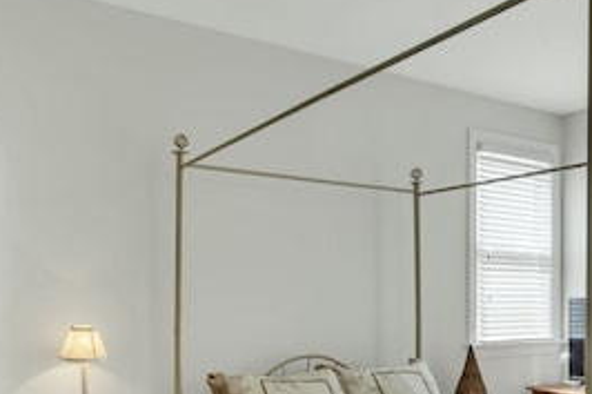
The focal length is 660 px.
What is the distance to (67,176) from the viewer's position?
10.4 feet

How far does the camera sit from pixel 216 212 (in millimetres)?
3573

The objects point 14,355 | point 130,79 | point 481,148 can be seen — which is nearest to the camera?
point 14,355

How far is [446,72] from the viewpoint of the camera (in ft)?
14.6

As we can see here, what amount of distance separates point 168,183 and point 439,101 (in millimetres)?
2112

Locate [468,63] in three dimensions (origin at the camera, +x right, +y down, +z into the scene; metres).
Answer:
(1.05, -0.79, 4.31)

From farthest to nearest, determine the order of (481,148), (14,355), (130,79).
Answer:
(481,148) → (130,79) → (14,355)

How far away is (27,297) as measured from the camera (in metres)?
2.96

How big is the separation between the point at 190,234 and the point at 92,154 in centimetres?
63

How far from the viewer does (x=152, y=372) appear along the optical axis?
3240 mm

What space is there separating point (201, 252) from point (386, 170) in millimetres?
1429

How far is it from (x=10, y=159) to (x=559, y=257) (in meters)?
3.94

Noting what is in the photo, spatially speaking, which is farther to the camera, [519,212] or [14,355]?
[519,212]

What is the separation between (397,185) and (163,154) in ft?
5.28

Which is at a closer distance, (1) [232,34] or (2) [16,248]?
(2) [16,248]

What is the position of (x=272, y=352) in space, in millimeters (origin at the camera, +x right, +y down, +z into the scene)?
(-135, 883, 3641)

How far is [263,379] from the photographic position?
312cm

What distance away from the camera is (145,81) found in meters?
3.47

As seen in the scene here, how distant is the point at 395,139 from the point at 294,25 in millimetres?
1094

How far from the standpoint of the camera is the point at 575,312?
4.91 metres

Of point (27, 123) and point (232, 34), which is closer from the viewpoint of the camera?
point (27, 123)

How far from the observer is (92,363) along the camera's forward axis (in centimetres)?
309

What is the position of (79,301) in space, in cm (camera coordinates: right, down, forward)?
(-104, 50, 309)
